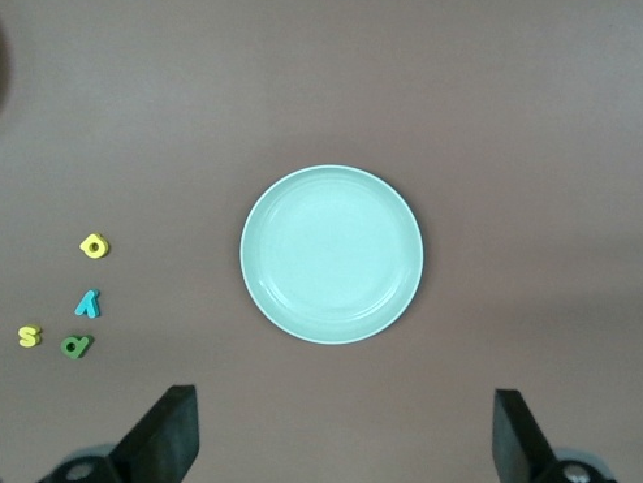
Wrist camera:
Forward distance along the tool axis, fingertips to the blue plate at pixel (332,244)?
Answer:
About 0.404 meters
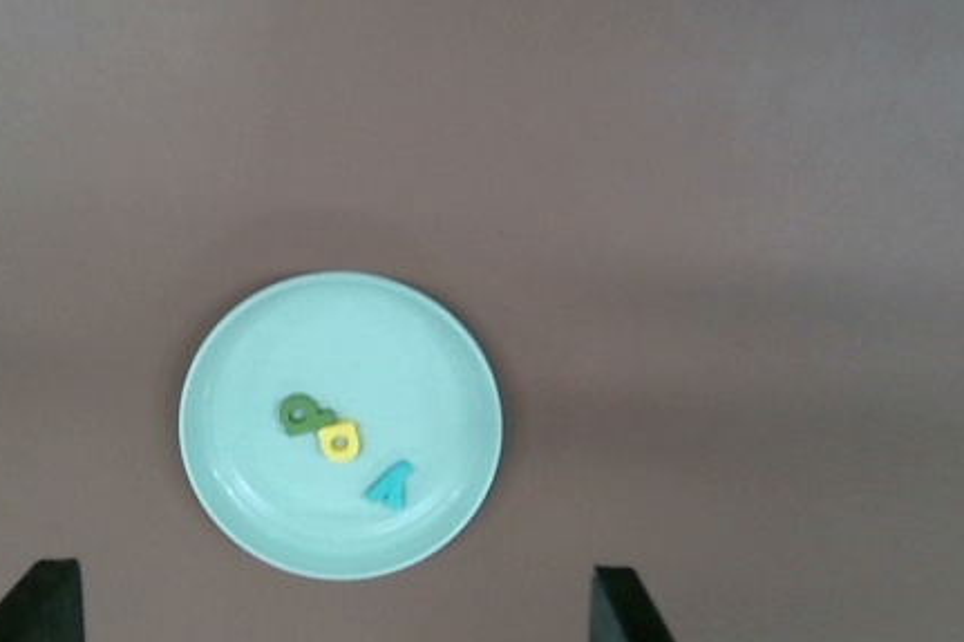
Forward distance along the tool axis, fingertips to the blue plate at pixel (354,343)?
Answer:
About 0.380 meters
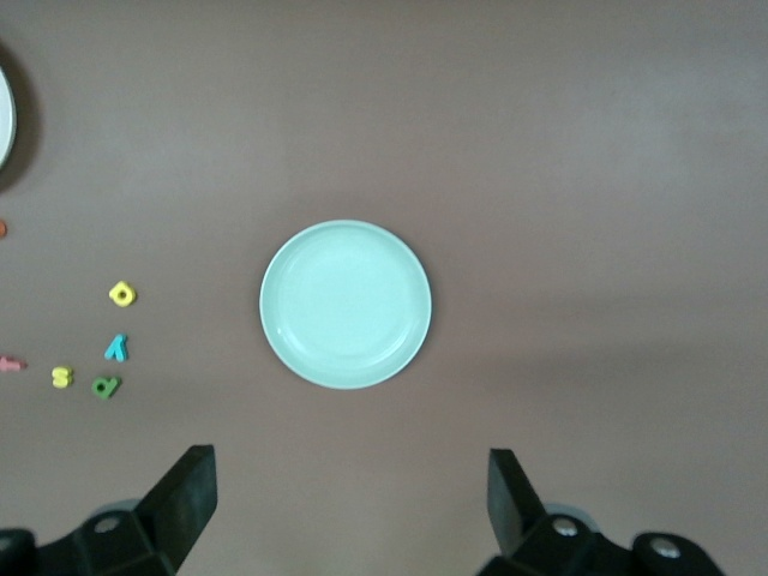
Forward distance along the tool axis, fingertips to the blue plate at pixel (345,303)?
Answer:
About 0.398 meters
